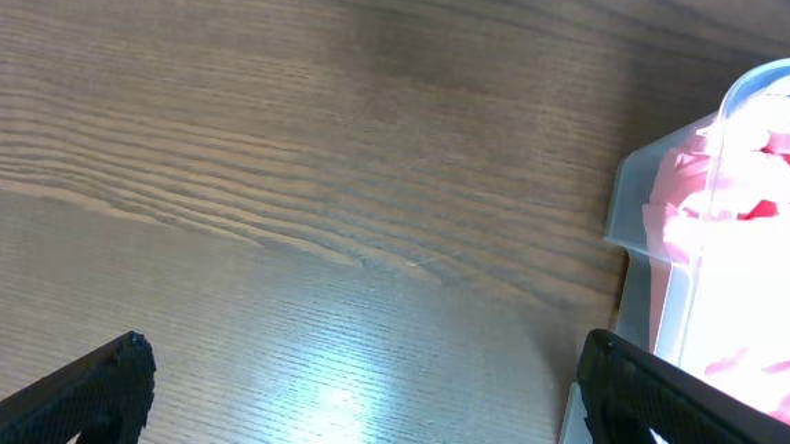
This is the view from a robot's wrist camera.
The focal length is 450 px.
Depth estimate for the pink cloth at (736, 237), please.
21.6 centimeters

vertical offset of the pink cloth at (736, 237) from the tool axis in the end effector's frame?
4.1 centimeters down

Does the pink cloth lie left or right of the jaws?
Right

